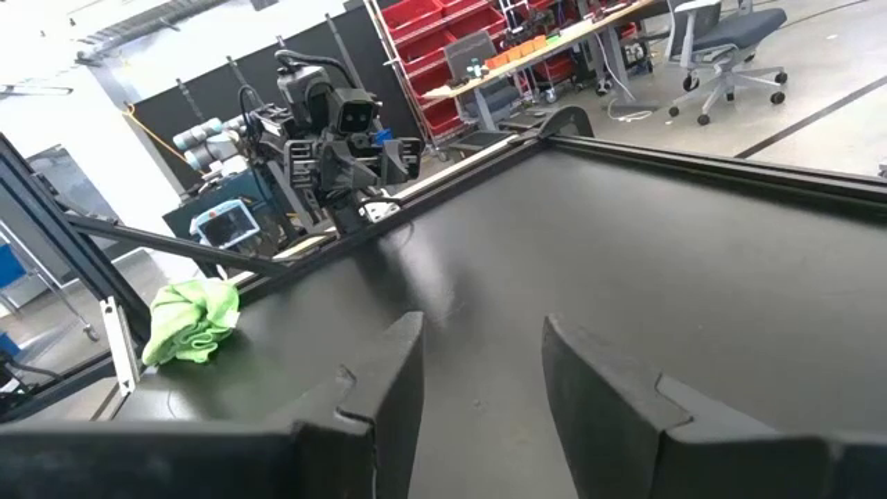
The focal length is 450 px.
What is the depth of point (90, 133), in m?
3.54
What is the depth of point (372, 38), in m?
3.81
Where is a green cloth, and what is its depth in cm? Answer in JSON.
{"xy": [196, 313], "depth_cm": 61.4}
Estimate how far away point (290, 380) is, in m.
0.48
